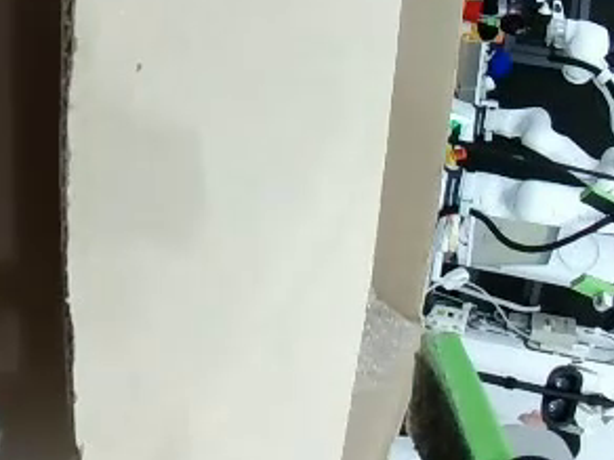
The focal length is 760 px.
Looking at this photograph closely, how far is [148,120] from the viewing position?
139 mm

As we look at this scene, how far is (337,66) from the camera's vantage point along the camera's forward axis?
0.195m

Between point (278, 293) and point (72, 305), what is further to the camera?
point (278, 293)

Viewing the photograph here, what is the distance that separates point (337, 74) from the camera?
196mm

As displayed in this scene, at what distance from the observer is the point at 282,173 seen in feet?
0.610

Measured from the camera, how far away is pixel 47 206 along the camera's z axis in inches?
9.34

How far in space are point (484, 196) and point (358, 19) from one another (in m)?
2.072

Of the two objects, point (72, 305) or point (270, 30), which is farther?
point (270, 30)

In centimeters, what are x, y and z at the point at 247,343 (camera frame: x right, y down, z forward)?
(-1.5, 2.9, 19.4)

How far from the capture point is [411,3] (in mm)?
461

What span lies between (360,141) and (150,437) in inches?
4.00

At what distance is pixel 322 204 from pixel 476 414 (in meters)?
0.098

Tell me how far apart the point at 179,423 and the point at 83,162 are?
7.8 cm

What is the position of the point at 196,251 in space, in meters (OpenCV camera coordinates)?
(-0.024, 0.005, 0.164)

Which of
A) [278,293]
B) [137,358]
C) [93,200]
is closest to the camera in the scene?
[93,200]

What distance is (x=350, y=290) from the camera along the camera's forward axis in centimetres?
23.9

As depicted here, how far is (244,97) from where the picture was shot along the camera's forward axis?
0.164 meters

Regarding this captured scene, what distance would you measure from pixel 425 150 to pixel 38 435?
1.041ft

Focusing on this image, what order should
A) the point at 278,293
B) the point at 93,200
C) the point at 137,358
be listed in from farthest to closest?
the point at 278,293, the point at 137,358, the point at 93,200

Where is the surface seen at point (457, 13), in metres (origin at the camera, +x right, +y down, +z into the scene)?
(0.096, -0.132, 0.456)

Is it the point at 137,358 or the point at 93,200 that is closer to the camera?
the point at 93,200

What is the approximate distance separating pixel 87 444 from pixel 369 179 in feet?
0.388

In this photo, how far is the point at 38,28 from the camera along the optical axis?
0.698 ft
